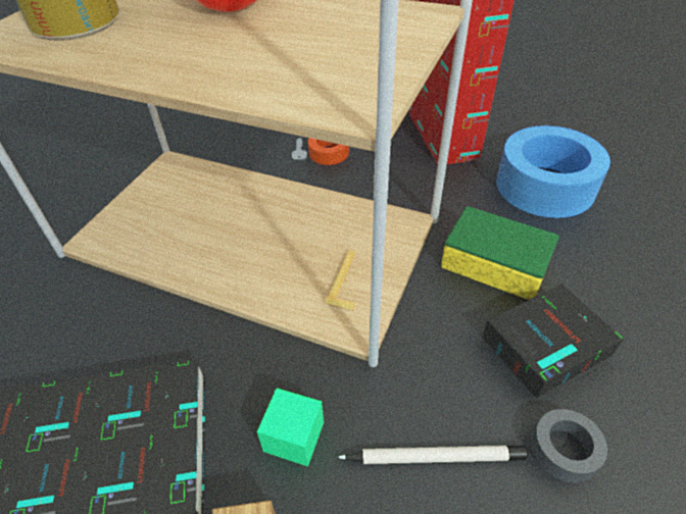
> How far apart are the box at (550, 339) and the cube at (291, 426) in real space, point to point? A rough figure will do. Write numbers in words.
two hundred thirty-five millimetres
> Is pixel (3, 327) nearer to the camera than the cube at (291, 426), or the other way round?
the cube at (291, 426)
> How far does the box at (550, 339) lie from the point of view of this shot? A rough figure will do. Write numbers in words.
four hundred fifty-three millimetres
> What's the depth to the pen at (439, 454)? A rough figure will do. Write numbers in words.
four hundred two millimetres
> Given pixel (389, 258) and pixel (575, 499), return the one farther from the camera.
pixel (389, 258)
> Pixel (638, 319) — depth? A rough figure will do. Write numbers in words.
four hundred ninety-nine millimetres
